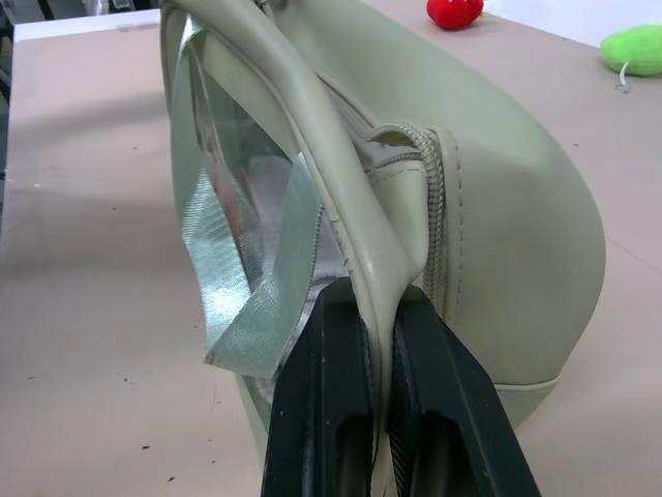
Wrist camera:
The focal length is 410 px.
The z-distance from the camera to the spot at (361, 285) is 0.072 m.
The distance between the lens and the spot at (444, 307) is 0.095 m.
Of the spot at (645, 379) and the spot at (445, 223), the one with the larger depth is the spot at (645, 379).
